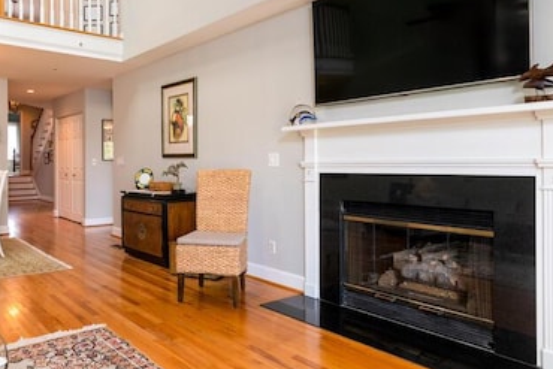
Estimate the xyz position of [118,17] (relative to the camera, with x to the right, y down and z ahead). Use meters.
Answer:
(-1.98, -2.10, 5.12)

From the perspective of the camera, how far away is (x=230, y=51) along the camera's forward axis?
4337 mm

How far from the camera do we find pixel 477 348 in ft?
9.28

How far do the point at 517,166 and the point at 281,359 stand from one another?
5.53ft

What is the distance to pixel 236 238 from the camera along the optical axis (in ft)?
11.6

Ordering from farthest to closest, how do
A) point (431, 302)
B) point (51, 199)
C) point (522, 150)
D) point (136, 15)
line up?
point (51, 199), point (136, 15), point (431, 302), point (522, 150)

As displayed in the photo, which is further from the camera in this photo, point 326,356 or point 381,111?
point 381,111

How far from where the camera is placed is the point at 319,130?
3.50m

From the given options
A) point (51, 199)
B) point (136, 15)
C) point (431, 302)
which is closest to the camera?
point (431, 302)

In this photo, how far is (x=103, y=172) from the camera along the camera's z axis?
289 inches

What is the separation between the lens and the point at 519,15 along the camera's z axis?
254 cm

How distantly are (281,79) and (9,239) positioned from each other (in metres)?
4.63

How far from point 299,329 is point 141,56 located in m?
3.66

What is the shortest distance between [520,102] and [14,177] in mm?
13046

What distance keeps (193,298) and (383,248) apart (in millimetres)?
1540

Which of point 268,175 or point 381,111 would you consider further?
point 268,175

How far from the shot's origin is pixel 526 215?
2.60 metres

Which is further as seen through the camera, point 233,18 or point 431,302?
point 233,18

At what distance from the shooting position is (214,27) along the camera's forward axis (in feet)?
13.5

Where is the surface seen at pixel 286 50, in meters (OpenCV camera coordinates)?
(0.07, -1.19, 3.83)

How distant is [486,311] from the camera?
2.87 metres

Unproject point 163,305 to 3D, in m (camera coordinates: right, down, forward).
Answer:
(-0.89, 0.94, 3.34)

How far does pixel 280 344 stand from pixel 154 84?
3821mm
